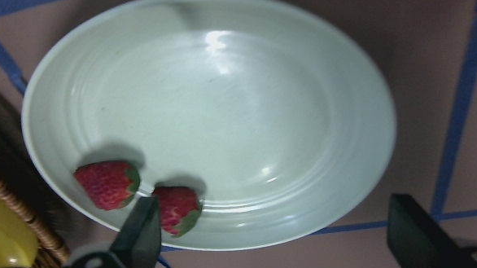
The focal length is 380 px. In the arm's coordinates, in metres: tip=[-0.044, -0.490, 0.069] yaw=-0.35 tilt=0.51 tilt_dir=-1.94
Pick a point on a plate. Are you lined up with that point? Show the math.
Plate: pixel (236, 98)
Going straight down, the gripper lands at: (268, 103)
Gap right in the image ≈ -0.018 m
Gap up in the image ≈ 0.004 m
Image right, in the arm's axes = (cos(yaw), sin(yaw)) = (cos(-0.35), sin(-0.35)) = (0.939, -0.343)
Image up, in the arm's axes = (-sin(yaw), cos(yaw)) = (0.343, 0.939)
Move = gap right × image right + gap up × image up = -0.018 × (0.939, -0.343) + 0.004 × (0.343, 0.939) = (-0.016, 0.010) m
Goal = tip + move = (-0.044, -0.490) + (-0.016, 0.010) = (-0.060, -0.480) m
Distance to move = √((-0.016)² + 0.010²) = 0.019 m
Lined up (within 0.02 m)? 0.019 < 0.02, so yes
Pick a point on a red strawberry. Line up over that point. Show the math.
Red strawberry: pixel (110, 182)
Going straight down, the gripper lands at: (268, 103)
Gap right in the image ≈ -0.094 m
Gap up in the image ≈ -0.045 m
Image right, in the arm's axes = (cos(yaw), sin(yaw)) = (cos(-0.35), sin(-0.35)) = (0.939, -0.343)
Image up, in the arm's axes = (-sin(yaw), cos(yaw)) = (0.343, 0.939)
Move = gap right × image right + gap up × image up = -0.094 × (0.939, -0.343) + (-0.045) × (0.343, 0.939) = (-0.104, -0.010) m
Goal = tip + move = (-0.044, -0.490) + (-0.104, -0.010) = (-0.148, -0.500) m
Distance to move = √((-0.104)² + (-0.010)²) = 0.104 m
Lined up before moving (within 0.02 m)? 0.104 ≥ 0.02, so no
